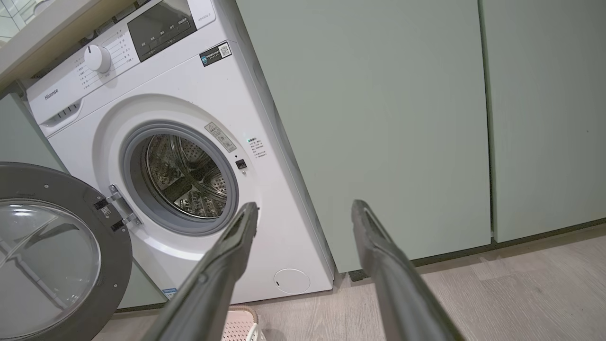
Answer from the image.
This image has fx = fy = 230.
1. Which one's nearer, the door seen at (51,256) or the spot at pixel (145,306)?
the door seen at (51,256)
